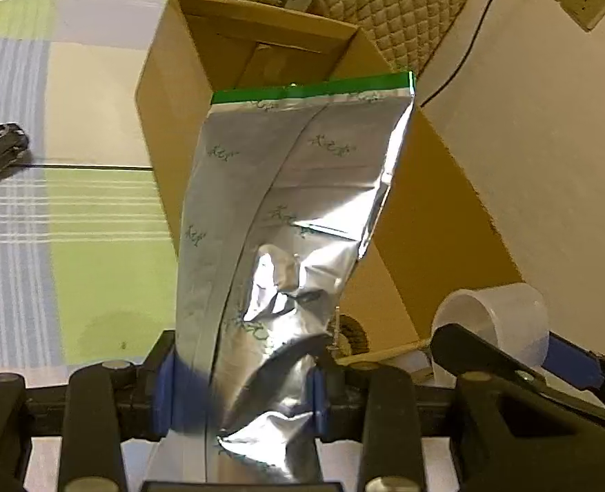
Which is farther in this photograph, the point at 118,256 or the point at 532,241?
the point at 532,241

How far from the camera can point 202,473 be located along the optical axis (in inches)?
4.83

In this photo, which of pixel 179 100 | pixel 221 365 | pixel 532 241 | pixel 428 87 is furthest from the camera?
pixel 428 87

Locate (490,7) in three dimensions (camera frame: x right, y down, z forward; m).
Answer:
(0.385, -0.461, 0.894)

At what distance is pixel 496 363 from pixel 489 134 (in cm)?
83.6

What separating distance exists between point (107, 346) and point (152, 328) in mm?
37

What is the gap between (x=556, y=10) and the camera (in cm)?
77.5

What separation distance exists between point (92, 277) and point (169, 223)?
0.08m

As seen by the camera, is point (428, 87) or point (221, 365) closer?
point (221, 365)

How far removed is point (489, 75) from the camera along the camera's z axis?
0.92 m

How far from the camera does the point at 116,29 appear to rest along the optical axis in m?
0.52

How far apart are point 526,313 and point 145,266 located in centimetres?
27.6

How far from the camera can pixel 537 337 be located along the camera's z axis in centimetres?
23.4

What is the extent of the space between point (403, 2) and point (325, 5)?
0.17 metres

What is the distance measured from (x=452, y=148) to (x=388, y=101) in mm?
947

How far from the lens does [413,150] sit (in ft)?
1.52

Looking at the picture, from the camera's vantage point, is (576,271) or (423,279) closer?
(423,279)

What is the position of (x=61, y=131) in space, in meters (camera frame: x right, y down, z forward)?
(-0.211, -0.100, 0.410)

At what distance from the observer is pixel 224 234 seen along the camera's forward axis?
5.16 inches

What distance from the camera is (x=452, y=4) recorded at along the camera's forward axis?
91.7 centimetres

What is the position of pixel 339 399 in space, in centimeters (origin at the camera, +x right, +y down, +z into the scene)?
(0.8, 3.2, 10.4)

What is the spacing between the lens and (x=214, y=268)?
0.13 m

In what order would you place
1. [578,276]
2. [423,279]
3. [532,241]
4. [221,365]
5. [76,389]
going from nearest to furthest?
[76,389], [221,365], [423,279], [578,276], [532,241]
